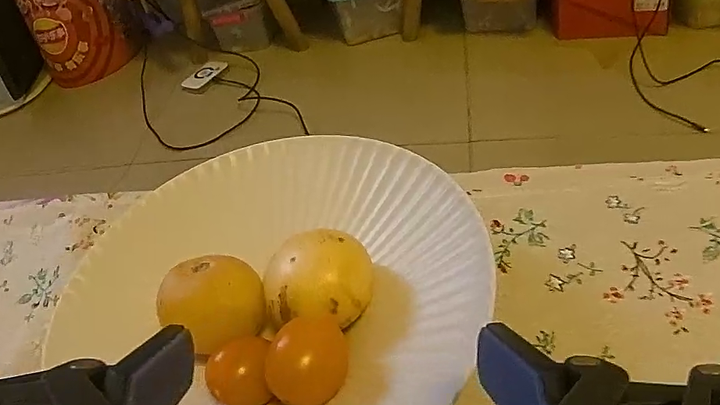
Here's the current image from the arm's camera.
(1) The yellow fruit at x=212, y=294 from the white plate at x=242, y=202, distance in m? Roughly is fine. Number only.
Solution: 0.08
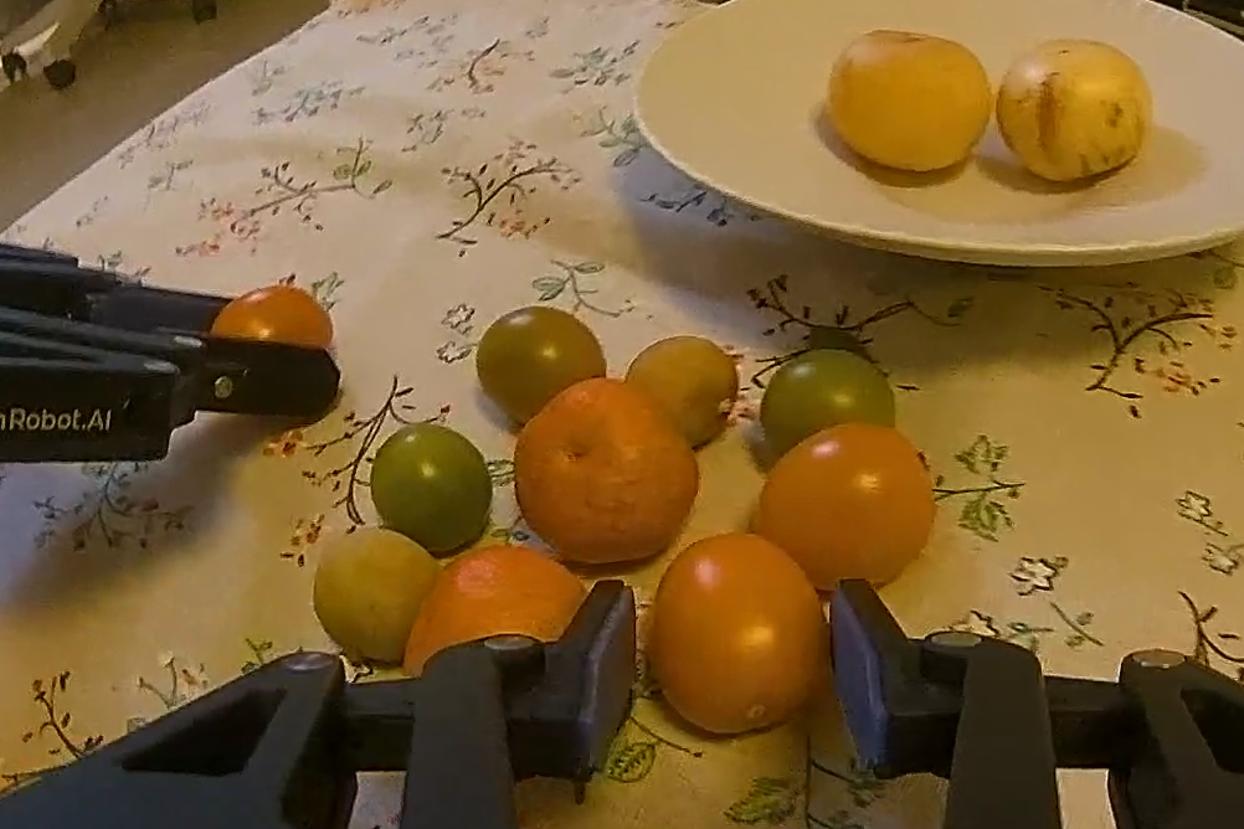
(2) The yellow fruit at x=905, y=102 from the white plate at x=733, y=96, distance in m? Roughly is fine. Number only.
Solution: 0.06
